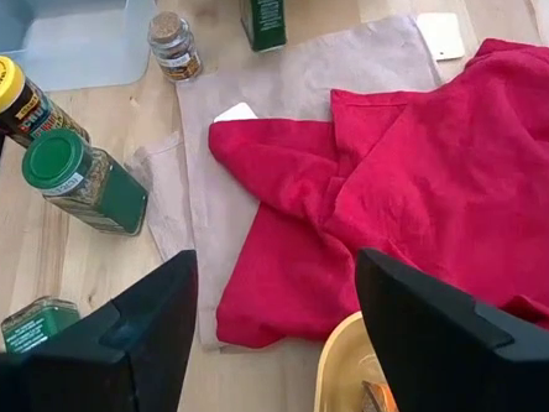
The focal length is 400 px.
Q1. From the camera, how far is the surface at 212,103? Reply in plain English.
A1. In camera coordinates, the surface at 212,103 has a depth of 0.374 meters.

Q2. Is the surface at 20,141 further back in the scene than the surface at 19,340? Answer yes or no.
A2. Yes

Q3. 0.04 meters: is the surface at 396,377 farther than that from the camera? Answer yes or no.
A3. Yes

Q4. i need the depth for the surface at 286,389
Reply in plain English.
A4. From where the picture was taken, the surface at 286,389 is about 0.285 meters away.

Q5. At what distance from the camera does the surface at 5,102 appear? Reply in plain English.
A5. Seen from the camera, the surface at 5,102 lies at a depth of 0.282 meters.

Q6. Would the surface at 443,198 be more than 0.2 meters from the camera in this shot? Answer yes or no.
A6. Yes

